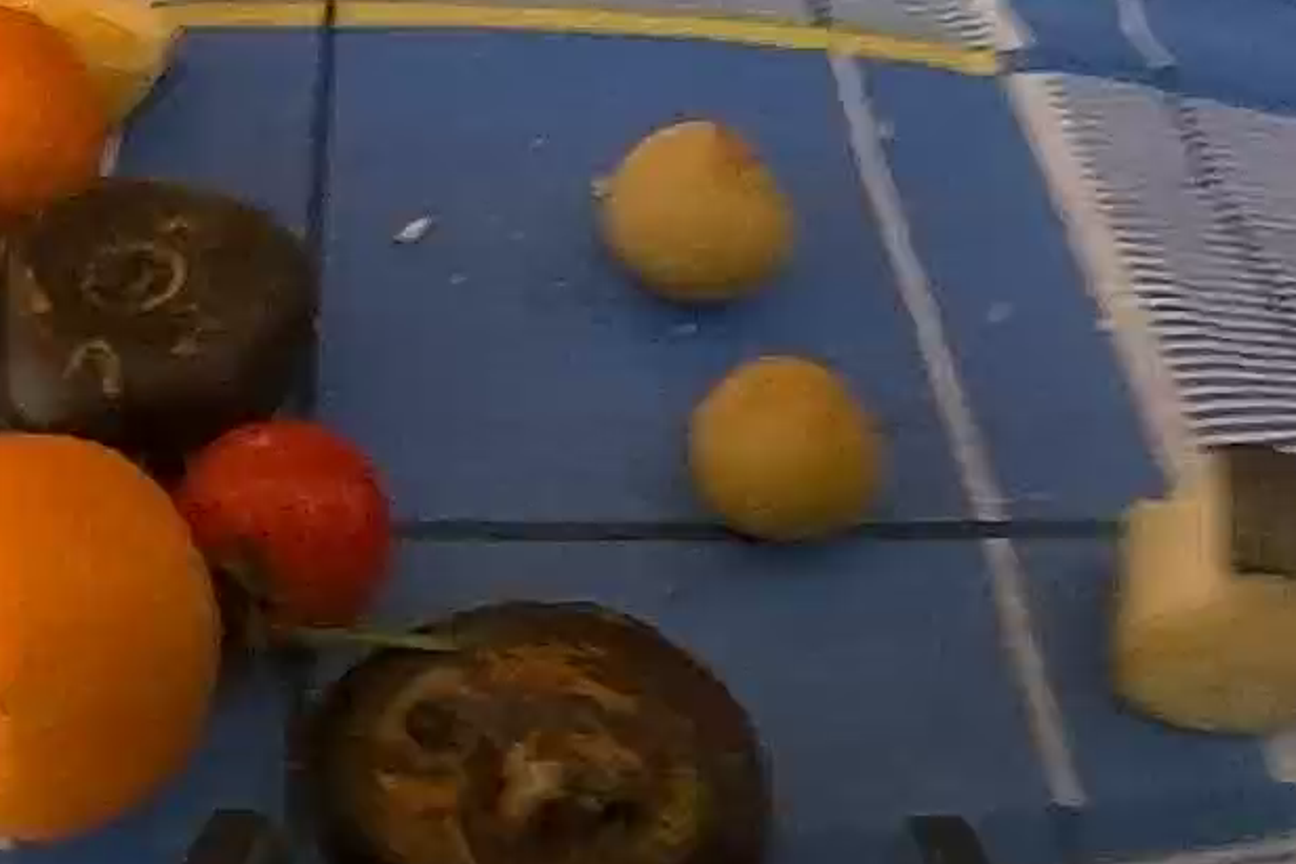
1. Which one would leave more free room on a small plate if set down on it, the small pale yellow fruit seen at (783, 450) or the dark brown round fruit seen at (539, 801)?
the small pale yellow fruit
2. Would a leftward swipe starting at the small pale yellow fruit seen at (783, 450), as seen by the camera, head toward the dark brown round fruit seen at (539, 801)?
yes
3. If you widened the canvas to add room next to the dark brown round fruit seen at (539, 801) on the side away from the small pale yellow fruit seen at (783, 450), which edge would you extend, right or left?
left
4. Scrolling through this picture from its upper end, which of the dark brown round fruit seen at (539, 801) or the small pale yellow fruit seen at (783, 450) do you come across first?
the small pale yellow fruit
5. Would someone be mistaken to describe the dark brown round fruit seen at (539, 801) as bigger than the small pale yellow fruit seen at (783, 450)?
no
